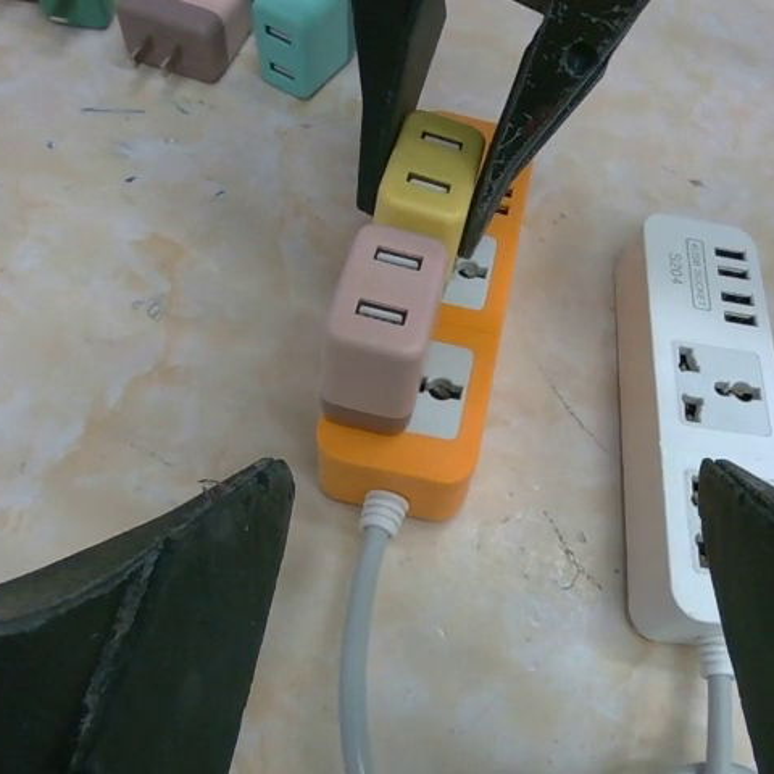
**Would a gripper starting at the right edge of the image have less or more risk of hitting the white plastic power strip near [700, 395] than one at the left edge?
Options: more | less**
more

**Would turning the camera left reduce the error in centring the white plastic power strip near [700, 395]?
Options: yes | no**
no

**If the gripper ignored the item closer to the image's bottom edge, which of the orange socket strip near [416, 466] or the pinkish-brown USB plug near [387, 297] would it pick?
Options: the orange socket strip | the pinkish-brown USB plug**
the pinkish-brown USB plug

